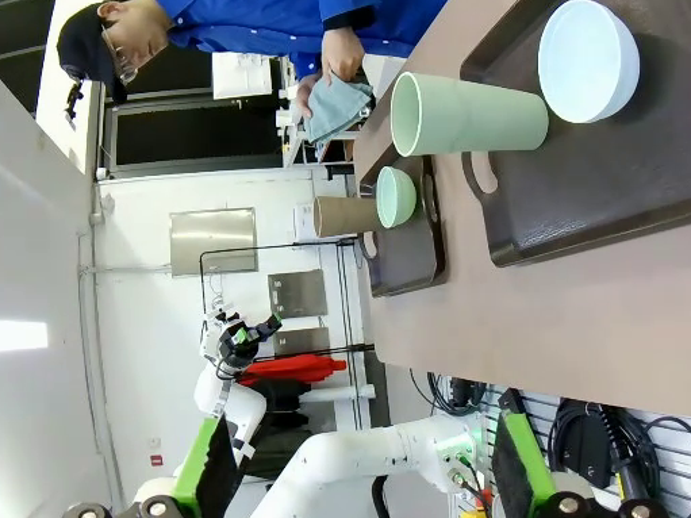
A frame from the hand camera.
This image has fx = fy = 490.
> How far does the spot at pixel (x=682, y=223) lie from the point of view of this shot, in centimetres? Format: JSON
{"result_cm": 33.5}
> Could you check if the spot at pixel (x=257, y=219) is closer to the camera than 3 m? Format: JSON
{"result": false}
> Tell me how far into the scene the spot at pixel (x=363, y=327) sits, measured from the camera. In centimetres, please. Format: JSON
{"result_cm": 448.0}
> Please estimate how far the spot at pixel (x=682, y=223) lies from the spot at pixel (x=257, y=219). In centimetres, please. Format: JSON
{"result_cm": 417.0}
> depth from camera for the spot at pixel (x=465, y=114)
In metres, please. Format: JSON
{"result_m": 0.462}
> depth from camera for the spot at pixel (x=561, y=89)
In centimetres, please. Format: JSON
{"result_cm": 39.7}
